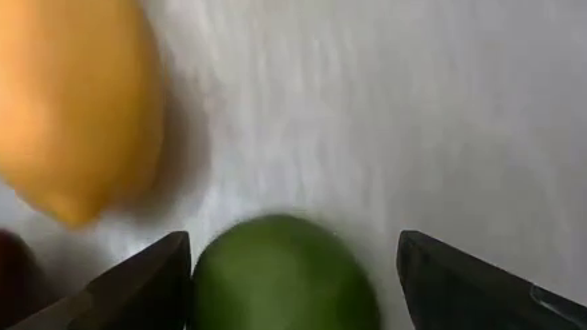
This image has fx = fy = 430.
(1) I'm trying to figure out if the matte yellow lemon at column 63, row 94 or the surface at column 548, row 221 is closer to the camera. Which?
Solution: The matte yellow lemon at column 63, row 94.
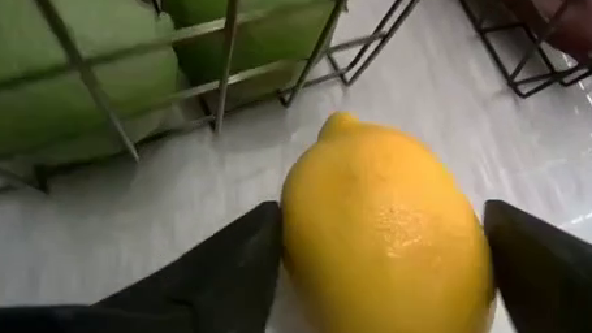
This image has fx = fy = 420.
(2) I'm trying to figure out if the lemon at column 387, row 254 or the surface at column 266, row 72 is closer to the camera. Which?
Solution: The lemon at column 387, row 254.
